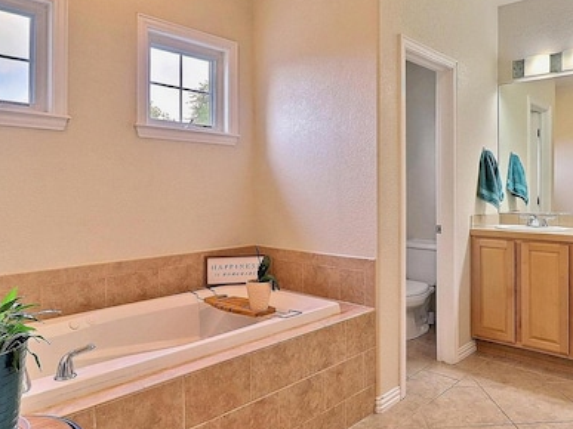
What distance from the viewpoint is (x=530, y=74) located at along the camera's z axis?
128 inches

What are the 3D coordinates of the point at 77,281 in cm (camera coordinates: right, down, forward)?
(-103, 34, 237)

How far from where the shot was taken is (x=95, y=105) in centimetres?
244

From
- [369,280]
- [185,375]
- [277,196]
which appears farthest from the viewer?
[277,196]

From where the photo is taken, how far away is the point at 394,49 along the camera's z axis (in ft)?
8.14

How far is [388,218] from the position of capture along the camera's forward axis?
245 centimetres

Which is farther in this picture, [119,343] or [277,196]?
[277,196]

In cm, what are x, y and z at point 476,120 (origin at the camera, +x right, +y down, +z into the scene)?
(139, -68, 318)

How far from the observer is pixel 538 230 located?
117 inches

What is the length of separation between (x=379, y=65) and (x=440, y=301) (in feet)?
5.47

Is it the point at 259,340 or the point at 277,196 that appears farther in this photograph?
the point at 277,196

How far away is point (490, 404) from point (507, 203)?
1.61 m

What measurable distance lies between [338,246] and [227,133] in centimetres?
106

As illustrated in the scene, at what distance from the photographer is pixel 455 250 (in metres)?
3.01

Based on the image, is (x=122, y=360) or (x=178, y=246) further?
(x=178, y=246)

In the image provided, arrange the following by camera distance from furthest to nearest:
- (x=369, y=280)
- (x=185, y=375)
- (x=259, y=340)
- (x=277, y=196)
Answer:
(x=277, y=196) > (x=369, y=280) > (x=259, y=340) > (x=185, y=375)

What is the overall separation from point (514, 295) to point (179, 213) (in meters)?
2.28

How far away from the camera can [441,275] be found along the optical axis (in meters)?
3.07

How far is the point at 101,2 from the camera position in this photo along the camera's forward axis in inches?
96.3

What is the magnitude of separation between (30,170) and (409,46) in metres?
2.09

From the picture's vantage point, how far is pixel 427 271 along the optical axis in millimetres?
3924

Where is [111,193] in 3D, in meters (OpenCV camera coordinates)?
(-0.92, -0.11, 2.50)

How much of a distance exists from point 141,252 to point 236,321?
0.68m
